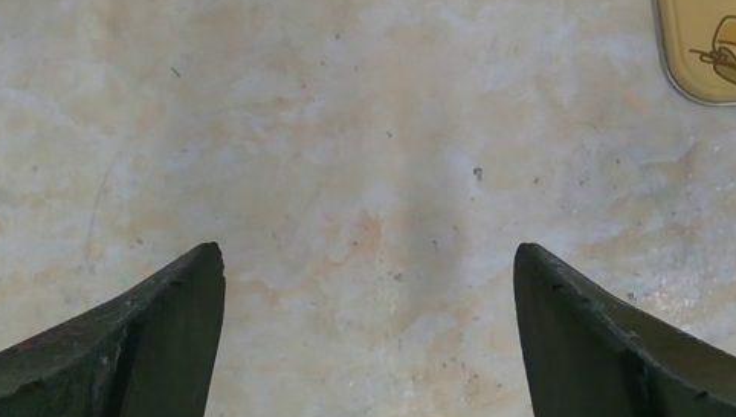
How much distance separates the camera from the surface at (603, 133)? In cm, please.
=> Looks like 28.5 cm.
Work out how far the surface at (194, 171) is from the camera's viewpoint. In cm, please.
=> Estimated at 32.2 cm.
Tell me the distance from the viewpoint to the surface at (322, 196). In cm, please.
=> Roughly 30.9 cm from the viewpoint.
Is the surface at (455, 38) more remote from the camera than the surface at (8, 38)?
=> No.
Based on this photo, what's the distance between the surface at (603, 133) and the surface at (173, 176)? In cm, please.
=> I get 20.3 cm.
